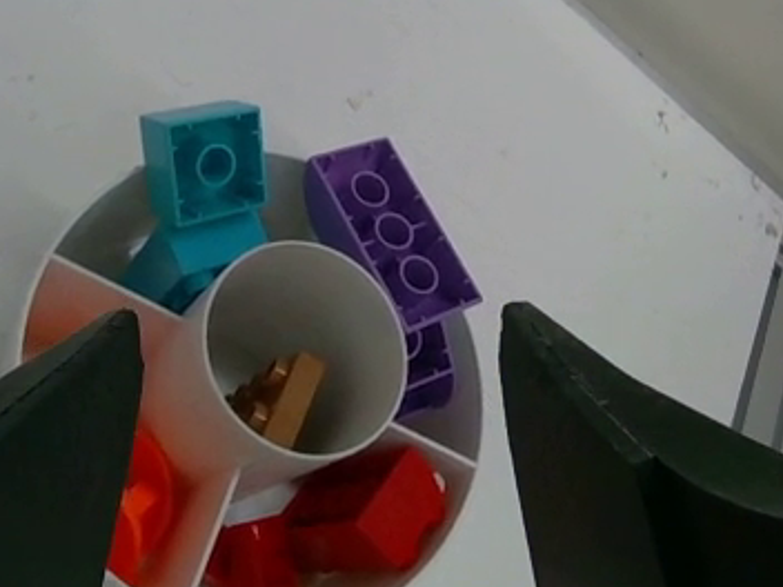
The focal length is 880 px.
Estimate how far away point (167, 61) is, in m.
0.40
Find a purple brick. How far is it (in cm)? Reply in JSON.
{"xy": [370, 212], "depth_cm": 27.8}
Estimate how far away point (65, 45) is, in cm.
38.2
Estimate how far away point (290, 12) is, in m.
0.45
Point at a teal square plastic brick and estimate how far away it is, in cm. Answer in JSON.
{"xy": [205, 167], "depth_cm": 27.0}
